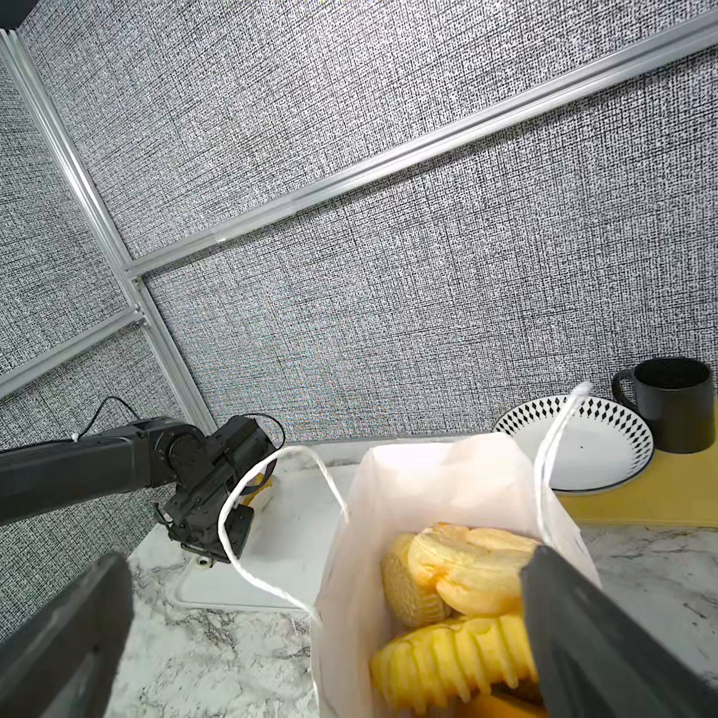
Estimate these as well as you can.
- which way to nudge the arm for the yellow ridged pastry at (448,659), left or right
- Right
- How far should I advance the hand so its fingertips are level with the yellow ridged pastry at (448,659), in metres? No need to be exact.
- 0.09 metres
